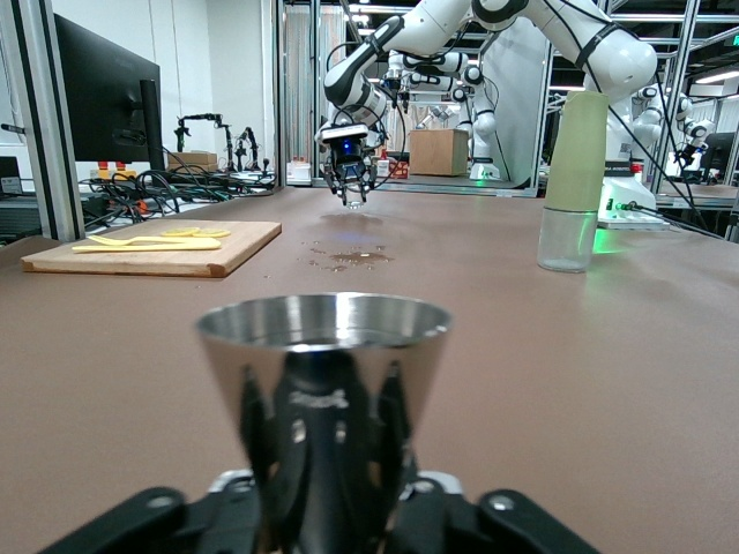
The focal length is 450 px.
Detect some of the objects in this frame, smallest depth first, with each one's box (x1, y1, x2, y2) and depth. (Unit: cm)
1. yellow utensil: [72, 238, 221, 253]; 59.9 cm
2. wooden cutting board: [21, 218, 282, 277]; 66.8 cm
3. black computer monitor: [54, 15, 165, 170]; 121.9 cm
4. cardboard box: [410, 129, 469, 177]; 344.8 cm

